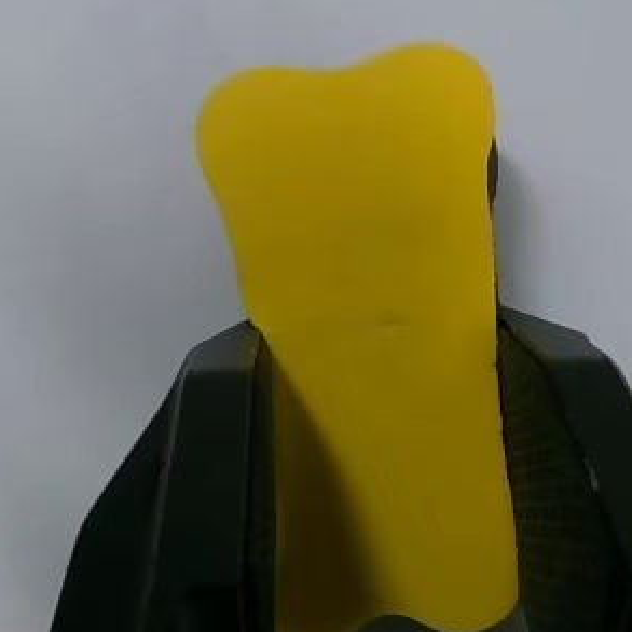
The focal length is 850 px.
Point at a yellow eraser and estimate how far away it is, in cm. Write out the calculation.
Location: (346, 175)
Edges: (342, 70), (381, 613)
Size in the image = sqrt((381 - 342)^2 + (613 - 70)^2) = 544 px
Physical size: about 6.1 cm
Depth = focal length * physical size / size in the image = 850 * 6.1 / 544 = 9.5 cm
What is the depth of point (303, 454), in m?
0.093
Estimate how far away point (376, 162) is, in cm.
9.7
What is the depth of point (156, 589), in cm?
6.2
